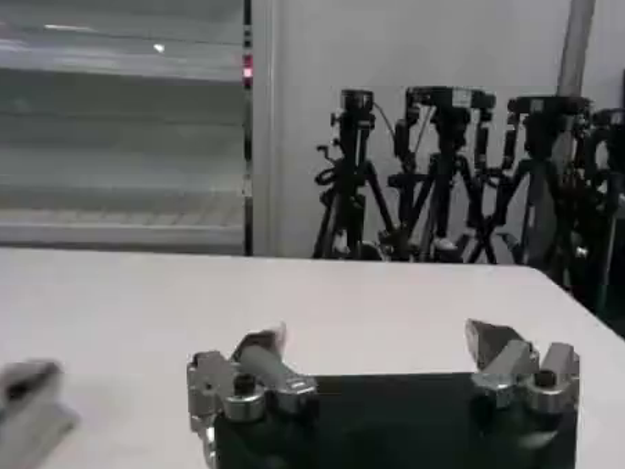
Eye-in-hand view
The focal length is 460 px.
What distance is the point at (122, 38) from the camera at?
About 1.39 m

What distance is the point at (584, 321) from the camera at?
About 0.52 m

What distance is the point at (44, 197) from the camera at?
About 1.37 m

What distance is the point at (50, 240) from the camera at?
About 1.11 m

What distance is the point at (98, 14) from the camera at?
About 1.37 m

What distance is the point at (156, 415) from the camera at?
About 0.37 m

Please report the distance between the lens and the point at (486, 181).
About 1.35 m

